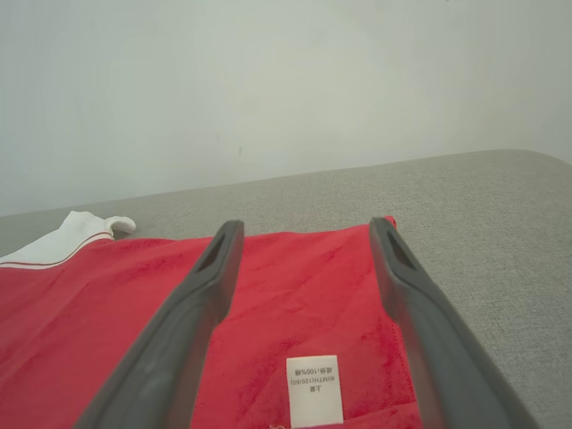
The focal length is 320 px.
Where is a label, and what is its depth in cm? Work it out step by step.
Position in the image: (313, 390)
Endpoints: (289, 393), (340, 389)
Size in the image = sqrt((340 - 289)^2 + (393 - 389)^2) = 51 px
Physical size ≈ 2.6 cm
Depth = focal length * physical size / size in the image = 320 * 2.6 / 51 = 16.3 cm
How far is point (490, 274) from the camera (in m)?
0.234
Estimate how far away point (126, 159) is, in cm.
61.1
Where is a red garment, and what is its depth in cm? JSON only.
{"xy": [99, 325], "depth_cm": 23.2}
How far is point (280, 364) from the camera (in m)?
0.189
